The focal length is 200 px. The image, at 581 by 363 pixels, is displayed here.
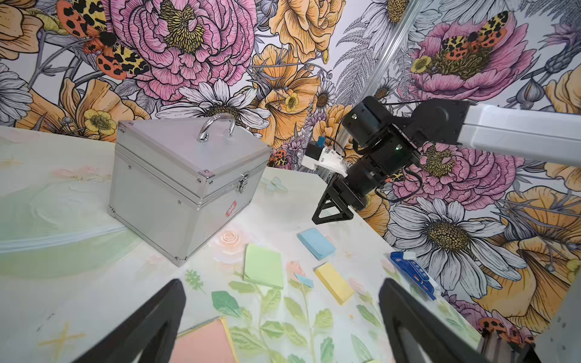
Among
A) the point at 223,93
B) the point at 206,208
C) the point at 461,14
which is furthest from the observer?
the point at 461,14

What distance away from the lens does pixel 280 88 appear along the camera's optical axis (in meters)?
0.68

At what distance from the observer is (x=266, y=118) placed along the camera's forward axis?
713mm

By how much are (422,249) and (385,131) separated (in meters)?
0.56

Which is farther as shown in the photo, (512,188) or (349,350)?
(512,188)

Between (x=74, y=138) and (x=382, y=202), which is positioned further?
(x=382, y=202)

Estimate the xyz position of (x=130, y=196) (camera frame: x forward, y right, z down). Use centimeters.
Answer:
(31.5, -23.7, 3.0)

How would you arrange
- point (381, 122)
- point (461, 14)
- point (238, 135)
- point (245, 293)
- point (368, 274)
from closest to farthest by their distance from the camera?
1. point (245, 293)
2. point (381, 122)
3. point (238, 135)
4. point (368, 274)
5. point (461, 14)

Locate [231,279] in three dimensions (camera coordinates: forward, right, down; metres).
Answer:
(0.345, -0.089, 0.165)

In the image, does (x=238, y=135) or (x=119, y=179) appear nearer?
(x=119, y=179)

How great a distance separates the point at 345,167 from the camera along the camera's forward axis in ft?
1.31

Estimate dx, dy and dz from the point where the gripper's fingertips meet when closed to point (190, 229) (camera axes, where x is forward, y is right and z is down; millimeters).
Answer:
(200, -136, 23)

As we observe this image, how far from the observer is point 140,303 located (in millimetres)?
261

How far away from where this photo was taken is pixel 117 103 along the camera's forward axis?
48.1 cm

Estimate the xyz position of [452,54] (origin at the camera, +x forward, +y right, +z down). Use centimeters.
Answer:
(67.1, 55.5, -37.4)

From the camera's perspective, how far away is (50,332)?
0.21 meters

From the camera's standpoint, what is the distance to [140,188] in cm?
30.3

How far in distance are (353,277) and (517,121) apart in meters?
0.40

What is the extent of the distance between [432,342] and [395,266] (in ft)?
2.16

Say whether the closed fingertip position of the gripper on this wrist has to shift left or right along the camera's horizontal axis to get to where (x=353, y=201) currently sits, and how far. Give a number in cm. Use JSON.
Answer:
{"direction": "right", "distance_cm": 12.5}

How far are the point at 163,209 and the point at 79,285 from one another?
119 millimetres

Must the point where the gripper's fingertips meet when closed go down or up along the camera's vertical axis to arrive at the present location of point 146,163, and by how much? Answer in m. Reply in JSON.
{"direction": "up", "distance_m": 0.066}

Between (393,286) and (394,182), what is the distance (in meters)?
0.81

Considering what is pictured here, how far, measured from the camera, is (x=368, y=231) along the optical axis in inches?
28.75

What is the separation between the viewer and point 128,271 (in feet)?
0.93

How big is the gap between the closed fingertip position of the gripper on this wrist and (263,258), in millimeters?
332

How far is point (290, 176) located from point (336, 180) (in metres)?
0.46
